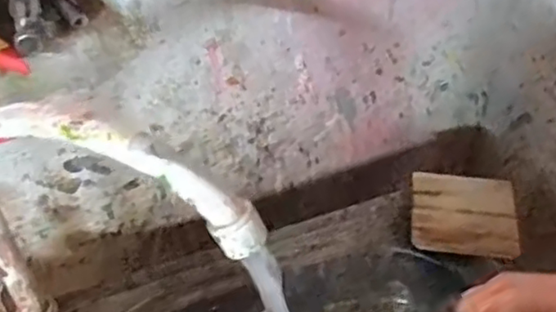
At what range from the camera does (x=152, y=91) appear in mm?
524

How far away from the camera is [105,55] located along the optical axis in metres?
0.49

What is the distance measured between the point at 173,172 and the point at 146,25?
0.23 m

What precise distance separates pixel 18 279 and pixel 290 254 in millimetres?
249

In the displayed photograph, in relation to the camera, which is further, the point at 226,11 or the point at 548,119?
the point at 548,119

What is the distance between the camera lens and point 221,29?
0.52m

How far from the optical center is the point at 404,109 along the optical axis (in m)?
0.69

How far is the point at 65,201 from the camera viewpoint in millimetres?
566

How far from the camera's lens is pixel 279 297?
0.35 meters

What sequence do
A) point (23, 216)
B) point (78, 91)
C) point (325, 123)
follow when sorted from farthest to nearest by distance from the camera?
1. point (325, 123)
2. point (23, 216)
3. point (78, 91)

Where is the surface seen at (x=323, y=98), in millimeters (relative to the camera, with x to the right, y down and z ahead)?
(45, -57, 621)

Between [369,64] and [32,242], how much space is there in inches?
14.22

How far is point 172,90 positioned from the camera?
534mm

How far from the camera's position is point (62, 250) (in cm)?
60.0

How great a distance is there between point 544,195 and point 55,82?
0.52 metres

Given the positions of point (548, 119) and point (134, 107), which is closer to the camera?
point (134, 107)

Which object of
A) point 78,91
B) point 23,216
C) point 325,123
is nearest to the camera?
point 78,91

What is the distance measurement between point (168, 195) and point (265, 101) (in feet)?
0.44

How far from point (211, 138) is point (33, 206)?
167mm

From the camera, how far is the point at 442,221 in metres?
0.60

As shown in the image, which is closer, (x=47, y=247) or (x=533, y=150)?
(x=47, y=247)

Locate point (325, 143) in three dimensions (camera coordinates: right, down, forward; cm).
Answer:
(5.1, -1.4, 67.0)

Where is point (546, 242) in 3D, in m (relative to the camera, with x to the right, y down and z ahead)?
(0.310, 0.100, 0.714)
